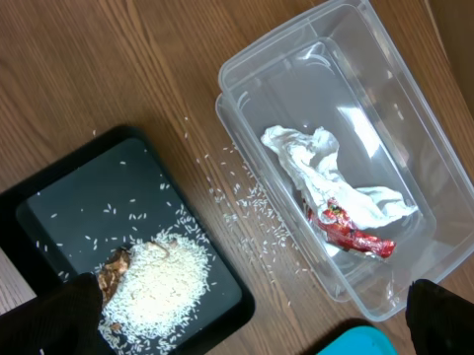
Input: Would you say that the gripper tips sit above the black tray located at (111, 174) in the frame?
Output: No.
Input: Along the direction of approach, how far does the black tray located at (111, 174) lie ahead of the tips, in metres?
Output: Roughly 0.274 metres ahead of the tips.
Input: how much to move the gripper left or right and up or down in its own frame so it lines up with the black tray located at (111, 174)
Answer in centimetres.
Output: Go 17.4 centimetres left and 9.1 centimetres down.
